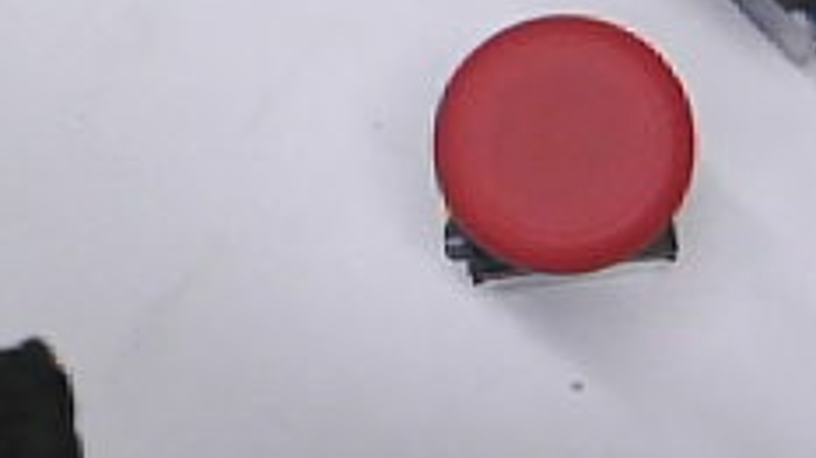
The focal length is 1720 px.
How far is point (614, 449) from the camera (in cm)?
31.4
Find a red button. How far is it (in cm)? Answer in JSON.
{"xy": [562, 124], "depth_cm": 25.1}
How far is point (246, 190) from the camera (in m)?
0.322
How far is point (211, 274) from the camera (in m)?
0.319
